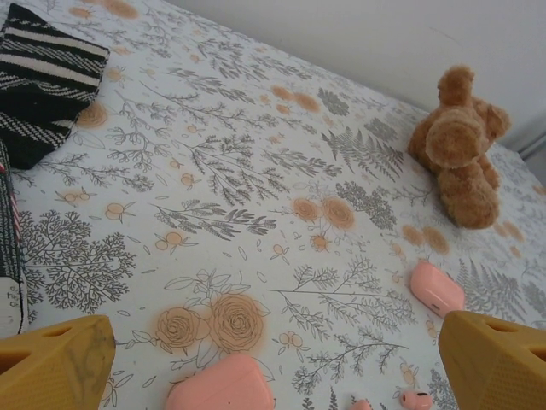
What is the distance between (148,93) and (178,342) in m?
0.25

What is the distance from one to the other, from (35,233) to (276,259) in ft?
0.58

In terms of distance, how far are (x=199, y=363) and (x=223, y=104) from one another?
27.8 cm

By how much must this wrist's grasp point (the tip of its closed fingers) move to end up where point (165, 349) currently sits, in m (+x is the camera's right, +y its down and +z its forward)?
(-0.067, 0.055, 0.114)

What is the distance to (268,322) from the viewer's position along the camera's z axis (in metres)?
0.25

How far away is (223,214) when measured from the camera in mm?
291

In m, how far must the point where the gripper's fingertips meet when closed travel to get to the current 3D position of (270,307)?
0.17

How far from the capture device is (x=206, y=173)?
0.31m

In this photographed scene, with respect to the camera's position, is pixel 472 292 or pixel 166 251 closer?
pixel 166 251

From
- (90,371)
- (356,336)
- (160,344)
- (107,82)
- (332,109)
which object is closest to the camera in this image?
(90,371)

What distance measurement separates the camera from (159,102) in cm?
34.1

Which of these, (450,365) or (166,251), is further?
(166,251)

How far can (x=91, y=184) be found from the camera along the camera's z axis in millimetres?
253

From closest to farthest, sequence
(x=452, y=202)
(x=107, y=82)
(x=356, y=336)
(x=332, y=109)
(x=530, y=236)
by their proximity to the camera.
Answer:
(x=356, y=336) → (x=107, y=82) → (x=452, y=202) → (x=332, y=109) → (x=530, y=236)

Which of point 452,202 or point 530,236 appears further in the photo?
point 530,236

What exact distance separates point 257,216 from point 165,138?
113mm

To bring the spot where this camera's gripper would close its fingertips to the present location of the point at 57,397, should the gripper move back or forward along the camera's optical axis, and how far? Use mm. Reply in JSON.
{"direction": "back", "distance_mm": 25}

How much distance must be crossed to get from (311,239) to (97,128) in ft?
0.70

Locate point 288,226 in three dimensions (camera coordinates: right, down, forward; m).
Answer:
(0.018, 0.020, 0.317)

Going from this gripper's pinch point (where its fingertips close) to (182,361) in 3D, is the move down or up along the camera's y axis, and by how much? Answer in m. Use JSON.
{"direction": "down", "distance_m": 0.062}

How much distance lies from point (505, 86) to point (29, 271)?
2.907ft

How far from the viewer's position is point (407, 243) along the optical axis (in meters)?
0.38

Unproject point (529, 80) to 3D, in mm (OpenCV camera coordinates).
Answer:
(556, -266, 712)

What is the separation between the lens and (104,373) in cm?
8.8

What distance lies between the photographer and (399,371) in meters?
0.28

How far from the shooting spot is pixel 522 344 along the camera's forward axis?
0.237 ft

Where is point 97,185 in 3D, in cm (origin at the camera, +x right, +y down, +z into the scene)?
(-13.1, -1.5, 25.4)
